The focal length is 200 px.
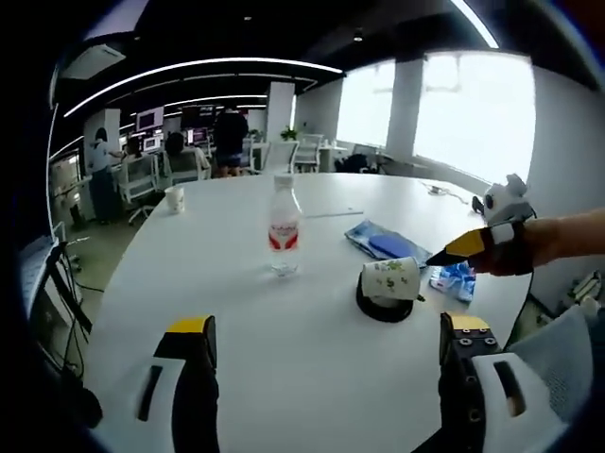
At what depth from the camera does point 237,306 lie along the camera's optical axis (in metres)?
0.277

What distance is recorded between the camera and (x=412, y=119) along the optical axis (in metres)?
2.440

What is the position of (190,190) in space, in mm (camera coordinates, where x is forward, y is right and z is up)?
(762, -600, 195)

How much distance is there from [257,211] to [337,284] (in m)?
0.371

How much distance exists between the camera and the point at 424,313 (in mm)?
290

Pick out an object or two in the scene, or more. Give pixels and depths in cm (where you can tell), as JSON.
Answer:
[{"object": "tipped paper cup", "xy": [389, 279], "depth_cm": 27.4}, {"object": "coaster", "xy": [384, 306], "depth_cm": 29.4}, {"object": "table", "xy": [284, 341], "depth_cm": 23.6}, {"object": "water bottle", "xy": [284, 229]}]

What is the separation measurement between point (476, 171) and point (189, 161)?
11.114 feet

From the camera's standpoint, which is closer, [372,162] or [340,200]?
[340,200]

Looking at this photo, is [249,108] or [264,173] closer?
[264,173]

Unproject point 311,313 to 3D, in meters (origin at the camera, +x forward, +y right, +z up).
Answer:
(0.284, -0.015, -0.123)

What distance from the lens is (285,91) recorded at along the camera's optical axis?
4672 mm

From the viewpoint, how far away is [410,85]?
7.402 feet

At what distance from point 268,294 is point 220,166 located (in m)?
2.608

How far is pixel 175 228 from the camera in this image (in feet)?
1.493

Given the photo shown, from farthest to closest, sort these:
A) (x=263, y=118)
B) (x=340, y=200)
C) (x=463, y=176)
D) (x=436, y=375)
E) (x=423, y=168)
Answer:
(x=263, y=118)
(x=423, y=168)
(x=463, y=176)
(x=340, y=200)
(x=436, y=375)

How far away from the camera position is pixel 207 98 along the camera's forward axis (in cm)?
405.0

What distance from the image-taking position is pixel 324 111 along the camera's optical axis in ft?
15.130

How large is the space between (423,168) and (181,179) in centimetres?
303.8
